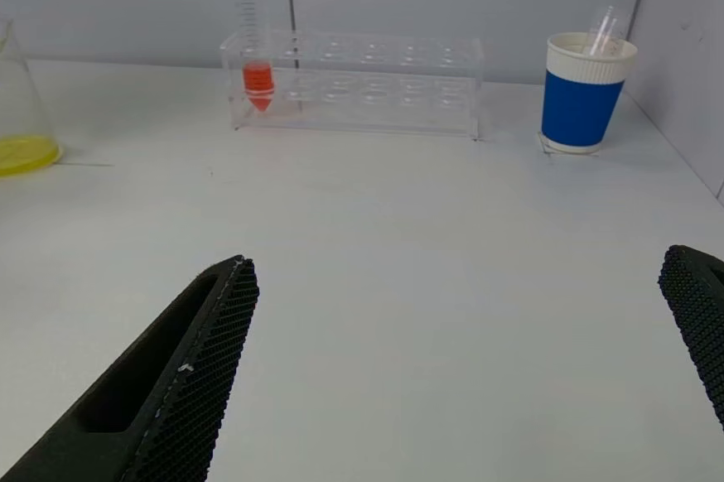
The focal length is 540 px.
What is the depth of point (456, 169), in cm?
46.8
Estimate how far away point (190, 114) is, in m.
0.537
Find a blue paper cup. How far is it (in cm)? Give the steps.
Position in the image: (584, 79)
Opposite edges: (584, 153), (591, 57)
Size in the image = √((591 - 584)² + (153 - 57)²) = 96 px
True size ≈ 8.6 cm
Distance from the camera = focal length × true size / size in the image = 540 × 8.6 / 96 = 48.4 cm
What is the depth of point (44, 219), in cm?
37.9
